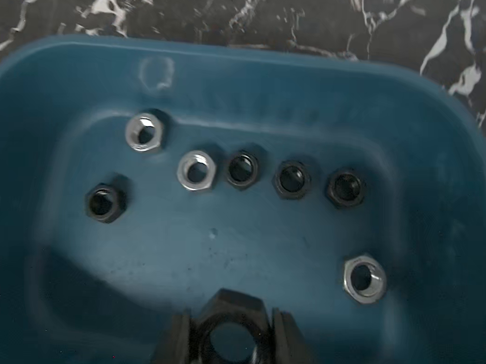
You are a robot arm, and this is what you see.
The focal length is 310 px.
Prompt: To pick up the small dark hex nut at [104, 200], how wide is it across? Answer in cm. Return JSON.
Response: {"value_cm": 2.4}

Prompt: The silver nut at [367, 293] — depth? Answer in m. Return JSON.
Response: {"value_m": 0.174}

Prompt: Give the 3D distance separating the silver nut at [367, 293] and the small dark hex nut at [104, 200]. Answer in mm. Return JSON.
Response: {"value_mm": 165}

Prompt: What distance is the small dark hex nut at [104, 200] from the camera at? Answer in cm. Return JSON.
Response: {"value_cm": 19.9}

